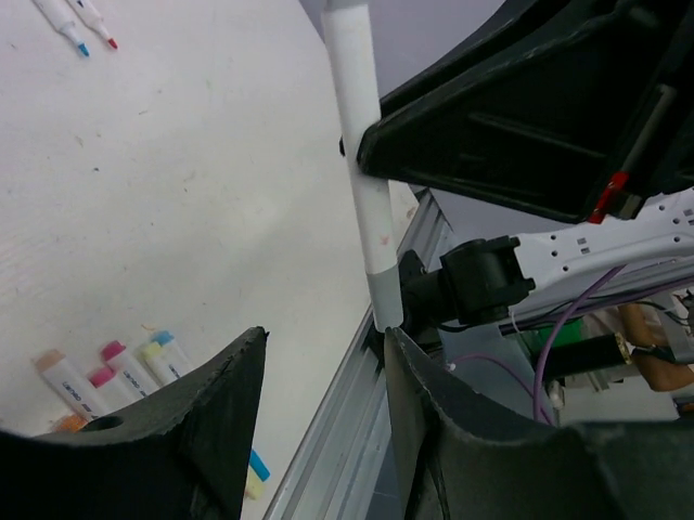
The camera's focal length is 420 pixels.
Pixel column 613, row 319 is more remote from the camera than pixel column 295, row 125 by 80.0cm.
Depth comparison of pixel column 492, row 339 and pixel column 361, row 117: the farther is pixel column 492, row 339.
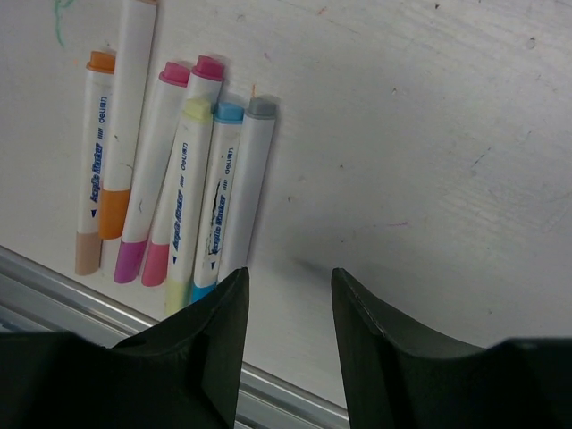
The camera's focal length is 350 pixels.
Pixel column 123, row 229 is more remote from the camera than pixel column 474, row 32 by 6.0cm.
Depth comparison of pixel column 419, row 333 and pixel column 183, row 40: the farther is pixel column 183, row 40.
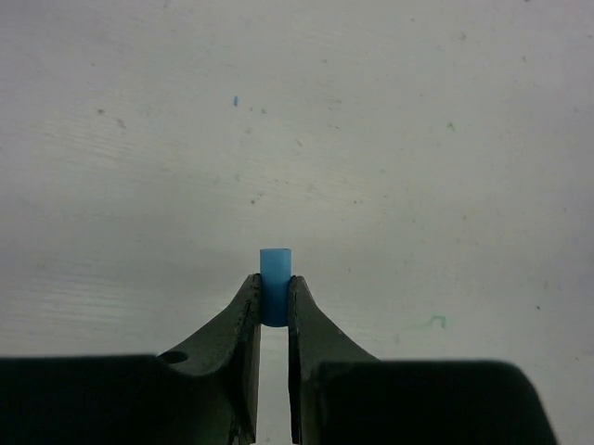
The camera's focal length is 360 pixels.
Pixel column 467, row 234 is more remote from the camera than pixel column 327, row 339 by 19.2cm.
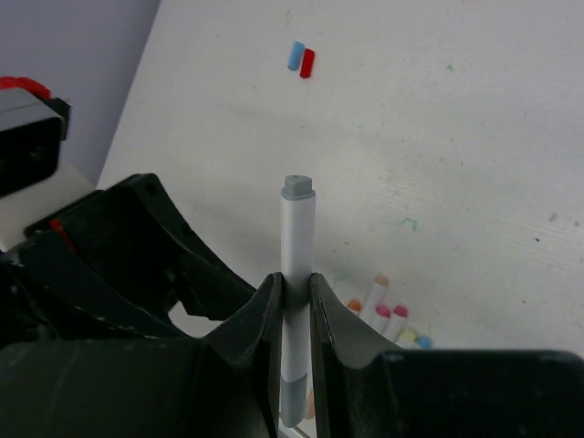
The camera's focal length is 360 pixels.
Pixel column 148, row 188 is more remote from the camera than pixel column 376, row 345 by 13.3cm.
